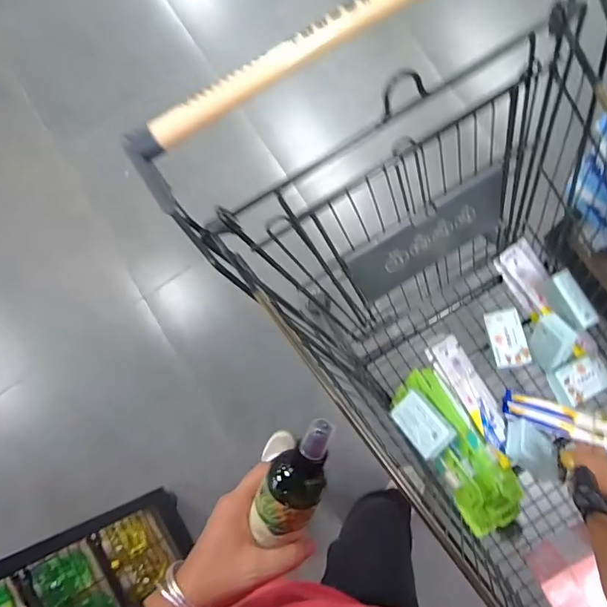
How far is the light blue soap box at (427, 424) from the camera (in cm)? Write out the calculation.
Edge pixels: (399, 400), (444, 450)
Real span ≈ 11.0 cm
Span in the image = √((444 - 399)² + (450 - 400)²) = 67 px
Focal length ≈ 450 px
Distance = focal length · real span / span in the image = 450 · 11.0 / 67 = 73.9 cm
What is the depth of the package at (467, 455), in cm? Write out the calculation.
Edge pixels: (406, 377), (510, 524)
Real span ≈ 30.1 cm
Span in the image = √((510 - 406)² + (524 - 377)²) = 180 px
Distance = focal length · real span / span in the image = 450 · 30.1 / 180 = 75.2 cm
